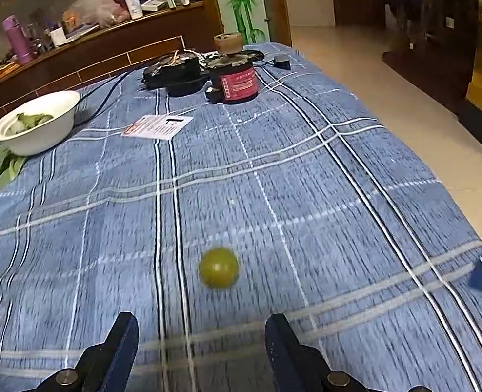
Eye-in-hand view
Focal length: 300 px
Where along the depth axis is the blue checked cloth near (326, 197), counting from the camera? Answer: Around 22.3 centimetres
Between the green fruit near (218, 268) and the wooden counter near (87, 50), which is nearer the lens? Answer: The green fruit
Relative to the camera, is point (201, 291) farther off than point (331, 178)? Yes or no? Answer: No
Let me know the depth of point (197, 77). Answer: Around 41.6 centimetres
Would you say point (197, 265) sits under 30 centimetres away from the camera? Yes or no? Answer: Yes
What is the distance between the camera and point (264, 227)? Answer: Around 20.9 centimetres
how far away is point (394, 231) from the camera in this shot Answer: Around 18.4 centimetres
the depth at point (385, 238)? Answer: Around 18.3 centimetres
